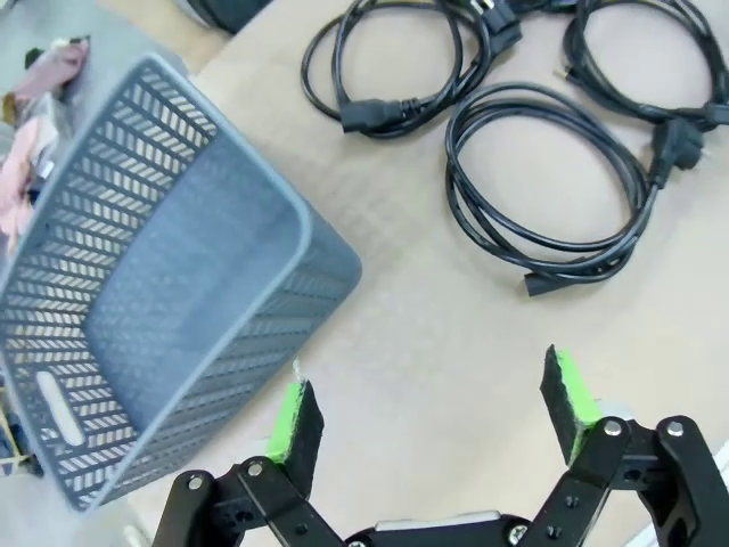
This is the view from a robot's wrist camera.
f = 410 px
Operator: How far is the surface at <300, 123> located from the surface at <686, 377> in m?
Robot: 0.380 m
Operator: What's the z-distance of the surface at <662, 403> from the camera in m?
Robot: 0.242 m
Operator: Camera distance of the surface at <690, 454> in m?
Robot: 0.070 m
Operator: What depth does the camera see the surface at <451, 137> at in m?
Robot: 0.283 m
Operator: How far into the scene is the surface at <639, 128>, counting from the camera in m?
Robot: 0.264 m
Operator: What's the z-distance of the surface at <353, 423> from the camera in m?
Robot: 0.303 m
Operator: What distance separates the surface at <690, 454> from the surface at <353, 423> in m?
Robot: 0.258 m
